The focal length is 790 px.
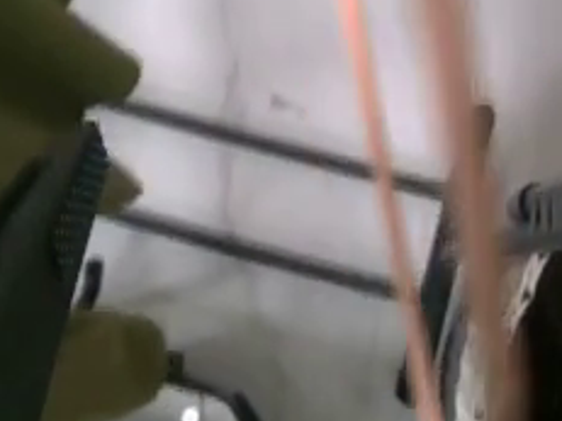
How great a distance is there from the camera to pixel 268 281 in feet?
3.487

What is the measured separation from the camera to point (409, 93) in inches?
41.23

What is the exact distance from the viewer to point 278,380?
3.466 feet

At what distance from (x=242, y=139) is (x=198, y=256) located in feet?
0.548

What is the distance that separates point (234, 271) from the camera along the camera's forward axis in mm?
1067

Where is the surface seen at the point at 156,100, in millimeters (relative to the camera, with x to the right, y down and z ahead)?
(-167, -151, 1081)

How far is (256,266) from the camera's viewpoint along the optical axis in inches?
41.84

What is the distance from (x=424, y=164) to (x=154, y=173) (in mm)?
364

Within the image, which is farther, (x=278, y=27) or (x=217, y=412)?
(x=278, y=27)

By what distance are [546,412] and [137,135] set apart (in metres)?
0.652

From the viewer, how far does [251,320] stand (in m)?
1.065

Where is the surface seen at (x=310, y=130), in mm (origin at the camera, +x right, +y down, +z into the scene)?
(41, -110, 1056)

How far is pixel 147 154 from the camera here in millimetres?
1081

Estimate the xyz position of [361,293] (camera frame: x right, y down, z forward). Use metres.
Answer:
(0.108, 0.108, 1.048)

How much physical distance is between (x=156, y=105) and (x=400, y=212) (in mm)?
359

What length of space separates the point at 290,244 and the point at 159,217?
0.590 feet

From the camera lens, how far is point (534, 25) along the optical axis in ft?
3.400

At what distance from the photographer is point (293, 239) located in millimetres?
1057

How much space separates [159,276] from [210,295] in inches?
2.90
